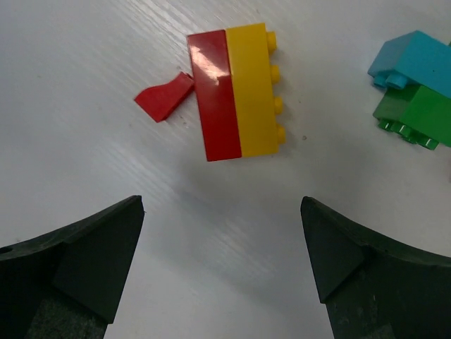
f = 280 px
Compared with 0.031 m, is the yellow lego near <251, 45> wider? Answer: No
Toward the yellow lego near <251, 45> in the image: is the green brick near <416, 112> moved up or down? Answer: up
So in this shot, is the green brick near <416, 112> right or left of the yellow lego near <251, 45>? Answer: right
